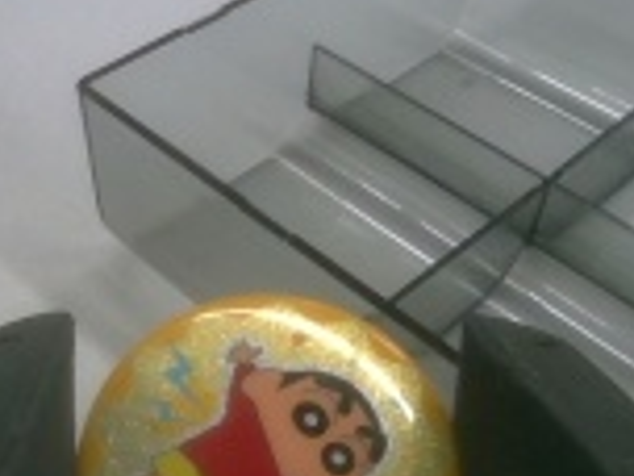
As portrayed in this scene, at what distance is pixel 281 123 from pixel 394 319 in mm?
111

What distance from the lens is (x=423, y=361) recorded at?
0.102m

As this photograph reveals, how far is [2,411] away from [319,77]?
0.476ft

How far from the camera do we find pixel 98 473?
83 mm

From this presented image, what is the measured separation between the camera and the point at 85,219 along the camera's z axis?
19.8cm

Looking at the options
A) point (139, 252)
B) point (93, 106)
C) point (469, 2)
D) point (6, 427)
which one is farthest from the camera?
point (469, 2)

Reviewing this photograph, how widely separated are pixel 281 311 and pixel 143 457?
0.021 meters

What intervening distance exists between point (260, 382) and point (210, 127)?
0.110m

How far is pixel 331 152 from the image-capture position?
0.214 meters

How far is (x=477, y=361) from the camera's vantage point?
0.091m

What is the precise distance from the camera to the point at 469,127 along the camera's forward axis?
0.227 meters

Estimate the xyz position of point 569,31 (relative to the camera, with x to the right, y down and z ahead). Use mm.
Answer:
(59, -49, 235)

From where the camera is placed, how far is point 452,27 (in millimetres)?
247

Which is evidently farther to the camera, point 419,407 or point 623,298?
point 623,298

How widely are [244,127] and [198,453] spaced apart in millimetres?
125

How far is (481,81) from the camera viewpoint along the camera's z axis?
0.240m

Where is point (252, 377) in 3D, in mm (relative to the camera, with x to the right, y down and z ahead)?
(-6, 14, 88)

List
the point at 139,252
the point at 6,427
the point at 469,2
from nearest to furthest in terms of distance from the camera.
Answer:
the point at 6,427 < the point at 139,252 < the point at 469,2

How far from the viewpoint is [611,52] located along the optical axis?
0.230 m

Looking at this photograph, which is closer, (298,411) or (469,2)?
(298,411)

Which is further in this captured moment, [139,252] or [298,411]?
[139,252]

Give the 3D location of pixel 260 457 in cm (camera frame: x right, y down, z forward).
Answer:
(-0.5, 2.1, 8.4)

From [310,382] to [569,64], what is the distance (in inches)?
6.76
